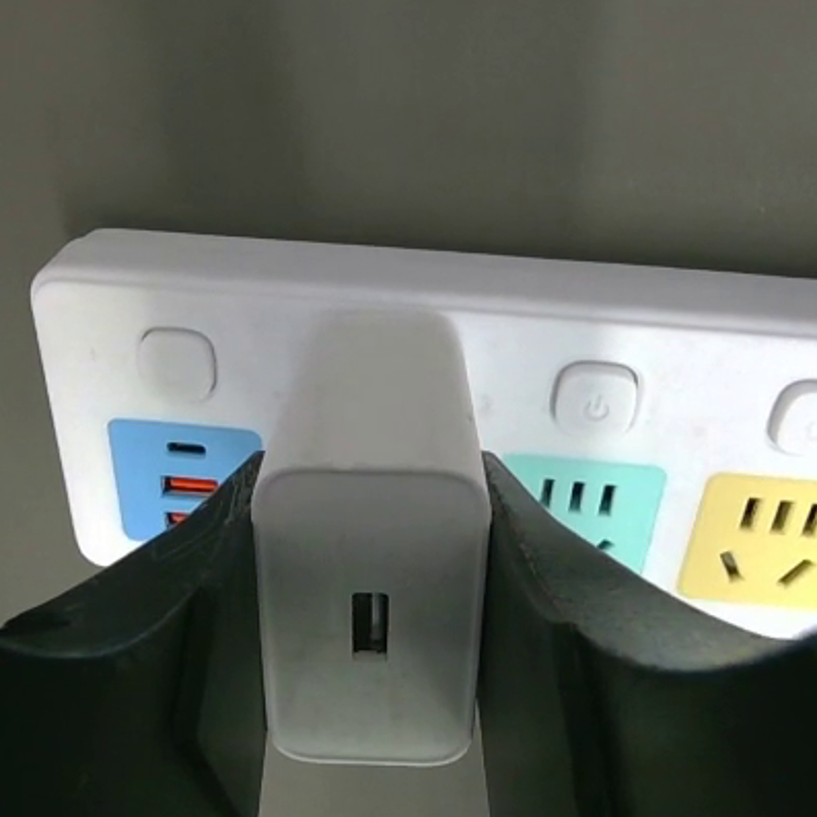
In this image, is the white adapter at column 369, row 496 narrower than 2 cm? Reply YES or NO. NO
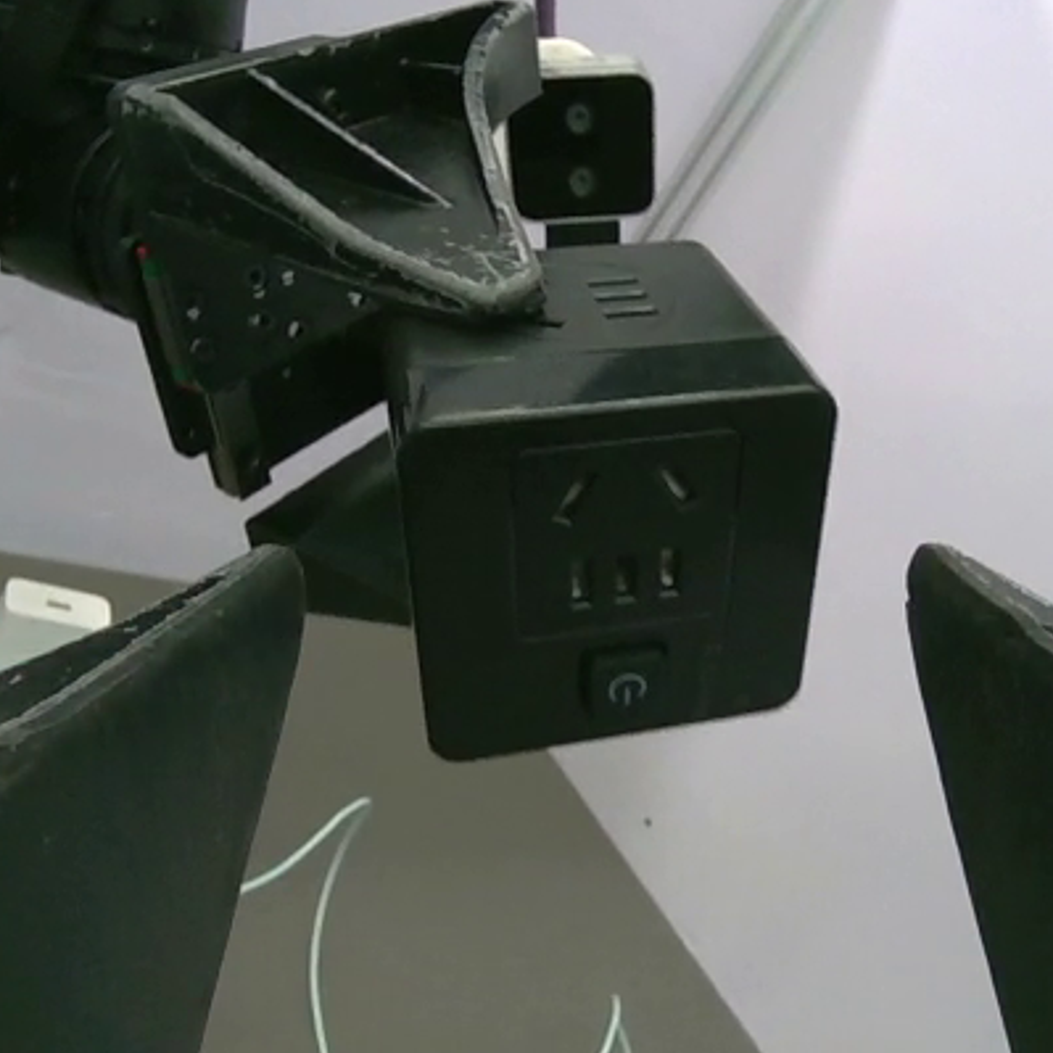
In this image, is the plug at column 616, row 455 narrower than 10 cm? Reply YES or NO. YES
